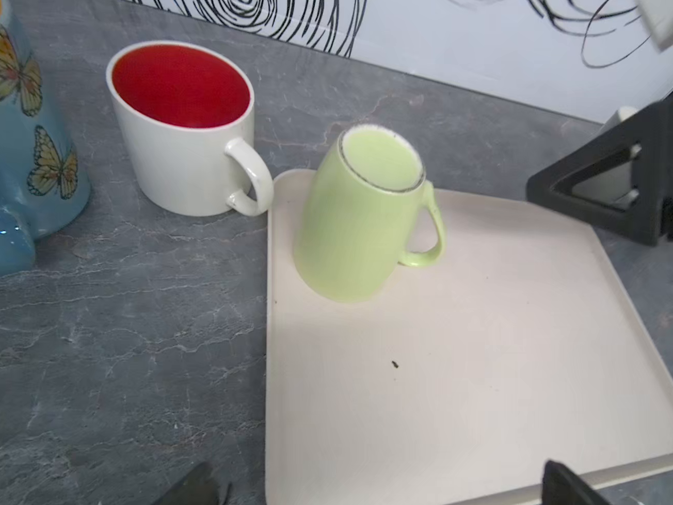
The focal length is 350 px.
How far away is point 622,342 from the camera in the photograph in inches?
12.59

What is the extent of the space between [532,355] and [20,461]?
1.143ft

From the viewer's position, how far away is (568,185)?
0.696ft

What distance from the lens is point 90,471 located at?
0.19 m

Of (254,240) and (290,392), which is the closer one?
(290,392)

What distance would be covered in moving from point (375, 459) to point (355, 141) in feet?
0.63

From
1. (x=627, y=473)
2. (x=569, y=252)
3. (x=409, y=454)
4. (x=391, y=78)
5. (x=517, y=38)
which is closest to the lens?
(x=409, y=454)

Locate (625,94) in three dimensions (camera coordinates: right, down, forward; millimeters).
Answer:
(537, -275, 597)

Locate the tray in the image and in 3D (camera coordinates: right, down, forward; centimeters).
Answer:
(480, 394), at (11.5, 10.6, 25.7)

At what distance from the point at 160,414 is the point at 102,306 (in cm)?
7.7

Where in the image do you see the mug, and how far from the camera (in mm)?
(363, 218), 214 mm

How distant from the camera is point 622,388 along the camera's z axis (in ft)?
0.95

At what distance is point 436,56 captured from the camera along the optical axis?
0.53 m

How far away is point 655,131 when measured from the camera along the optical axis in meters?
0.16

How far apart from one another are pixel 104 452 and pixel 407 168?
0.23 metres

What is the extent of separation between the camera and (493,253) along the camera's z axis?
1.131 ft

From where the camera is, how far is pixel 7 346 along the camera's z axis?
218 millimetres

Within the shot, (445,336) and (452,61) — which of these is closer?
(445,336)

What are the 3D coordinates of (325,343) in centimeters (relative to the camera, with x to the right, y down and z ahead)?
(-0.7, 6.3, 25.4)
